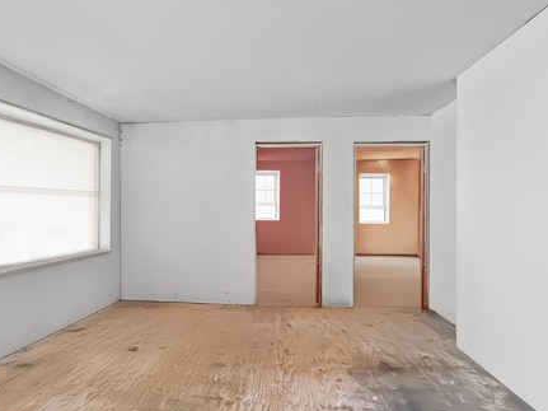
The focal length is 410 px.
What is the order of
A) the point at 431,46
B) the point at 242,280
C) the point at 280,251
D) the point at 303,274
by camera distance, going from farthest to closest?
the point at 280,251 → the point at 303,274 → the point at 242,280 → the point at 431,46

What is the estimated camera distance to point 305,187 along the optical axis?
10.2 metres

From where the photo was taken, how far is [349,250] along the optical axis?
5236mm

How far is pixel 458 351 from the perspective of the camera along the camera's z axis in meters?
3.57

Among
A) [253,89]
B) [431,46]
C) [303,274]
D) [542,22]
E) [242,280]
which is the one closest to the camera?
[542,22]

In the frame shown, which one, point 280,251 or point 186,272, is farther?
point 280,251

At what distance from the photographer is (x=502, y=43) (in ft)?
9.45

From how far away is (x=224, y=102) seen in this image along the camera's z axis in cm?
441

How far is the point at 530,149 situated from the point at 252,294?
3603 mm

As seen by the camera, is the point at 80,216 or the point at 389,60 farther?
the point at 80,216

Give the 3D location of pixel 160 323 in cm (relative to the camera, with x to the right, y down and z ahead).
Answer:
(-122, 127, 431)

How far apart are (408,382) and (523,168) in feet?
5.31

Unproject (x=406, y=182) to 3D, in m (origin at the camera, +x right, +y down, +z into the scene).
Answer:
(3.33, -0.58, 10.58)

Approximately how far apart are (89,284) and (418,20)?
414 centimetres

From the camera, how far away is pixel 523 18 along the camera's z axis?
2.53 m

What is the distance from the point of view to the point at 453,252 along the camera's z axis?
15.0 ft

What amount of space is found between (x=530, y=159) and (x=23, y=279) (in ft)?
12.8

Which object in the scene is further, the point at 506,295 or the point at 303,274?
the point at 303,274

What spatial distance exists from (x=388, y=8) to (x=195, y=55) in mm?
1403

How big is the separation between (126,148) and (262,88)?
2.43m

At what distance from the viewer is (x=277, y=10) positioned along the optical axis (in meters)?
2.35

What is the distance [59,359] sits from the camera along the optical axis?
10.5 ft

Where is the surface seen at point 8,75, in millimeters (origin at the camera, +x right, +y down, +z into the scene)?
(-2171, -1058, 3217)
